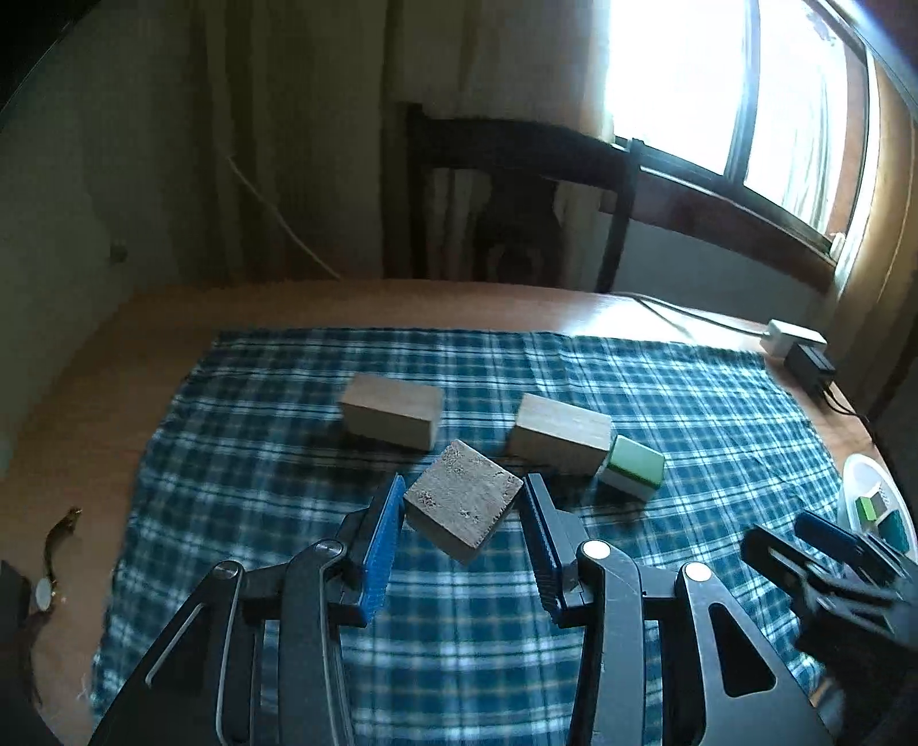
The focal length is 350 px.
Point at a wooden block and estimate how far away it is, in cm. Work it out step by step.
Location: (457, 503)
Edges: (429, 539), (488, 459)
Apparent size = √((488 − 429)² + (539 − 459)²) = 99 px
Physical size ≈ 3.4 cm
Depth = focal length × physical size / apparent size = 350 × 3.4 / 99 = 12.0 cm
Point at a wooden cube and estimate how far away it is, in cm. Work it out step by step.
Location: (562, 436)
Edges: (552, 466), (570, 405)
Apparent size = √((570 − 552)² + (466 − 405)²) = 64 px
Physical size ≈ 4.0 cm
Depth = focal length × physical size / apparent size = 350 × 4.0 / 64 = 21.9 cm
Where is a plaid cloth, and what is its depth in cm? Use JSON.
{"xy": [250, 467], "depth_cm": 19.6}
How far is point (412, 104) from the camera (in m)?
0.427
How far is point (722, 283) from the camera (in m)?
0.644
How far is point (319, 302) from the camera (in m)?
0.350
